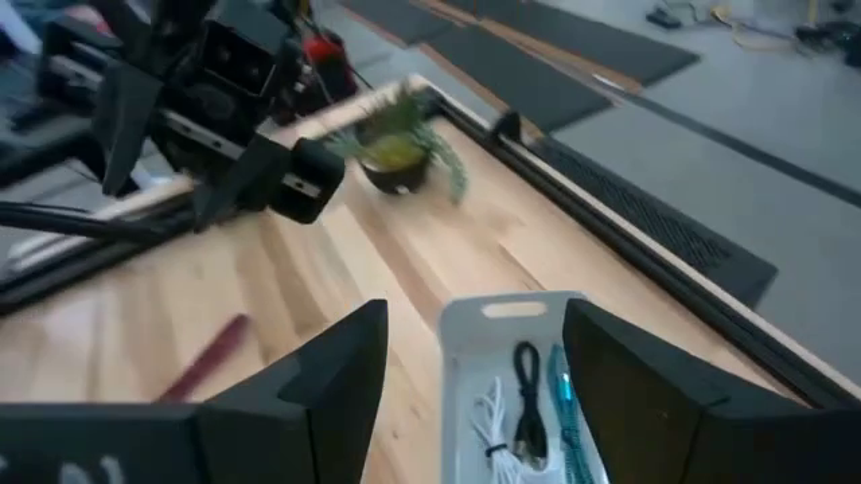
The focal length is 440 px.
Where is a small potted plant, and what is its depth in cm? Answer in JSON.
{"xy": [396, 147], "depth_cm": 58.7}
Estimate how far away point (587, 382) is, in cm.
9.2
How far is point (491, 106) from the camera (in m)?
2.376
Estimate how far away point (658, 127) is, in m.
2.031
